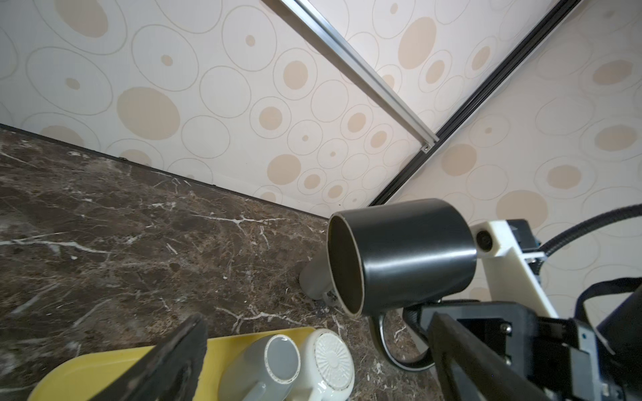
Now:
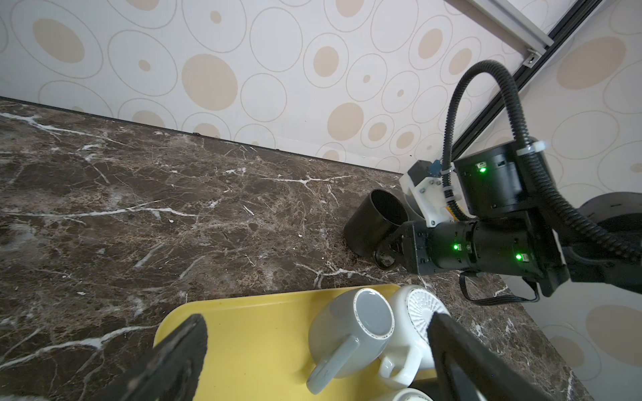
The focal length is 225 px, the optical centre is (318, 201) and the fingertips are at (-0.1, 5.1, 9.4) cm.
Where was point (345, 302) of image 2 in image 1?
[258, 349]
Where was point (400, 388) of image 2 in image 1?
out of view
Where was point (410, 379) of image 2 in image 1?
out of view
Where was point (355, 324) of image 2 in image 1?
[264, 371]
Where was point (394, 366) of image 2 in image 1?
out of view
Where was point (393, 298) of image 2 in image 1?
[304, 342]
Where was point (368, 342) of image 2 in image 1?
[274, 387]
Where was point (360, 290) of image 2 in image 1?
[273, 336]
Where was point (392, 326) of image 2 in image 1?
[297, 370]
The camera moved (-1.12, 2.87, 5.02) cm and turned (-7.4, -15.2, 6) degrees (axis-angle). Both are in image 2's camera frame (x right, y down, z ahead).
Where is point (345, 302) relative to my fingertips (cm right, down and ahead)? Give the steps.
Same point in image 1: (258, 349)
Lens distortion: small, but non-square pixels can throw off triangulation
Estimated depth: about 25.7 cm
Right of the camera: about 3.1 cm
Down from the camera: about 10.9 cm
From the fingertips = (right, down, depth) - fingertips = (3.1, 10.9, 25.7) - (-0.1, 5.1, 9.4) = (3.2, 5.8, 16.3) cm
Between the fingers? no
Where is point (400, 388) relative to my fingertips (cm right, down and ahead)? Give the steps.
Same point in image 1: out of view, so can't triangulate
Estimated depth: about 25.0 cm
Right of the camera: about 9.2 cm
Down from the camera: about 19.5 cm
From the fingertips = (right, down, depth) - fingertips = (9.2, 19.5, 25.0) - (-0.1, 5.1, 9.4) = (9.3, 14.4, 15.6) cm
Between the fingers? no
